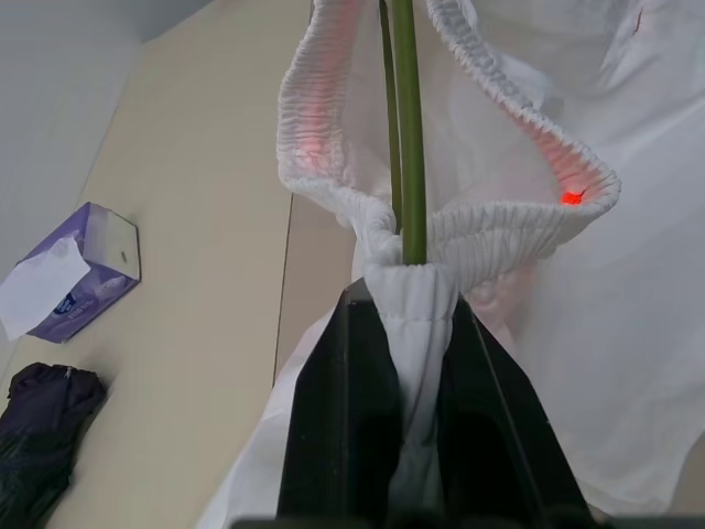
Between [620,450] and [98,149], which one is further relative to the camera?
[98,149]

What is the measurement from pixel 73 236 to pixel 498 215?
1.435 ft

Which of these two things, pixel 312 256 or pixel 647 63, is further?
pixel 312 256

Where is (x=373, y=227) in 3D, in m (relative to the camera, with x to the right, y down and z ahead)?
(0.004, -0.007, 0.076)

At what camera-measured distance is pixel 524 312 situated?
0.720 ft

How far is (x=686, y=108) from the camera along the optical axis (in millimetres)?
229

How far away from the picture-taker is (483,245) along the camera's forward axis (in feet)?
0.276

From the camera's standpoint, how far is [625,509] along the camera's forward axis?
0.172m

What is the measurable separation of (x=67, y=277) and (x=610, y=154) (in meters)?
0.435

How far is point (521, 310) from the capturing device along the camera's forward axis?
8.70 inches

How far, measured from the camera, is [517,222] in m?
0.085

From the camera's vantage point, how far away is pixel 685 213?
0.681 feet

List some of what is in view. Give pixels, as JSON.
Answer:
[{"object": "wire hanger", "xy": [408, 132]}]

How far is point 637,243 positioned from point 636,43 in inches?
4.62

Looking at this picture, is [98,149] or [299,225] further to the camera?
[98,149]

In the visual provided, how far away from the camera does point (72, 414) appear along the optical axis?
350 mm

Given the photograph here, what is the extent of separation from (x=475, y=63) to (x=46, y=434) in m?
0.401

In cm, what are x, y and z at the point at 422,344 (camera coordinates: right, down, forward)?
(1.0, 1.1, 6.1)
